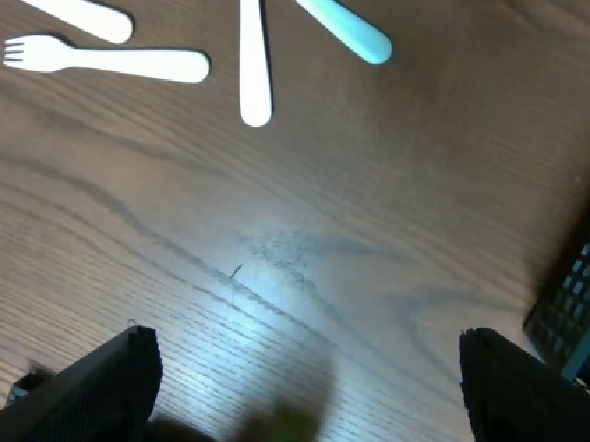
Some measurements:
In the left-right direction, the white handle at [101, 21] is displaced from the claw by 15 cm left.
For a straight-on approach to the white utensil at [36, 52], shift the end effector 20 cm left and 2 cm up.
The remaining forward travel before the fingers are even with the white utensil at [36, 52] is 28 cm.
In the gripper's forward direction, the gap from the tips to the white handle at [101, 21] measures 28 cm.
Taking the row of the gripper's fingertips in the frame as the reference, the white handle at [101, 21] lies above it.
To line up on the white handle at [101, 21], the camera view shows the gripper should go up.
